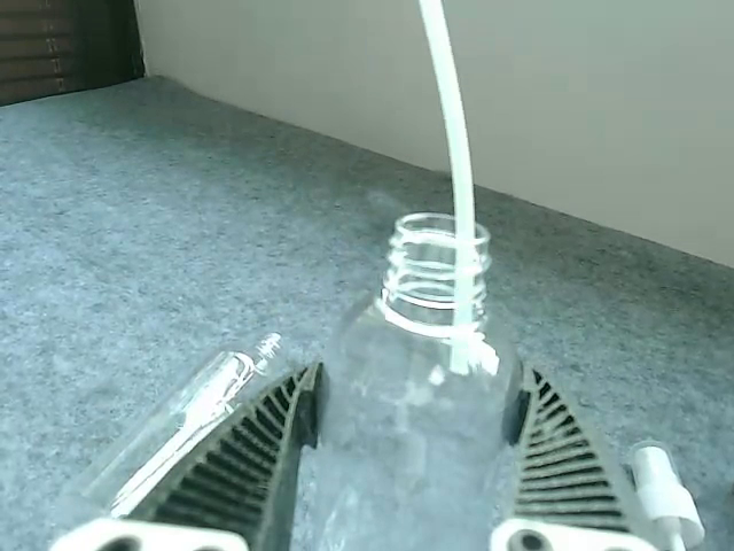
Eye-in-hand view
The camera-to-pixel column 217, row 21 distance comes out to 0.59 metres.
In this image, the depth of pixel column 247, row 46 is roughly 0.58 metres.
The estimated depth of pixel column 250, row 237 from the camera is 0.38 metres.
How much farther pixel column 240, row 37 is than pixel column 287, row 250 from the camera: 0.21 metres.
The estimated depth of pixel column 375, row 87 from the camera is 0.51 metres.
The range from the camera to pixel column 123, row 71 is 0.67 metres.
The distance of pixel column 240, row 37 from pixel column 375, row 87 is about 0.19 metres.
